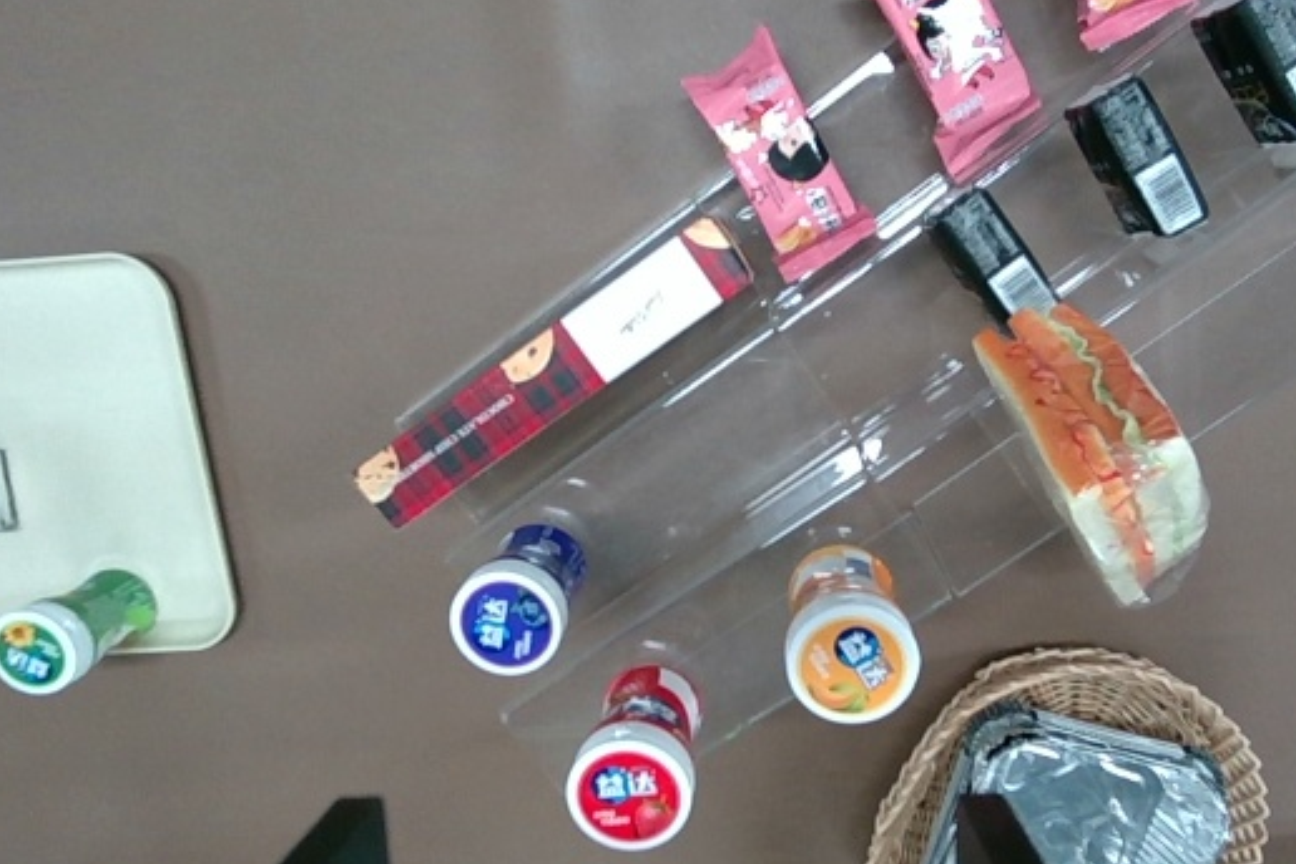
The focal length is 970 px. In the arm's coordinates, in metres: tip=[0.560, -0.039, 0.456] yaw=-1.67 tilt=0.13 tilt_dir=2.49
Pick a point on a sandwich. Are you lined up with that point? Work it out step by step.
Sandwich: at (1096, 445)
Spot straight below the gripper: (778, 382)
Gap right in the picture ~ 0.128 m
Gap up in the picture ~ 0.010 m (as if seen from straight overhead; perspective puts the point's pixel below the landing spot)
Picture right, in the arm's axes = (cos(yaw), sin(yaw)) = (cos(-1.67), sin(-1.67)) = (-0.099, -0.995)
Picture up, in the arm's axes = (-sin(yaw), cos(yaw)) = (0.995, -0.099)
Move = gap right * picture right + gap up * picture up = 0.128 * (-0.099, -0.995) + 0.010 * (0.995, -0.099) = (-0.003, -0.128) m
New position = tip + move = (0.560, -0.039) + (-0.003, -0.128) = (0.557, -0.167) m
Length of the move = sqrt((-0.003)**2 + (-0.128)**2) = 0.128 m
Lined up (within 0.02 m)? 0.128 >= 0.02, so no
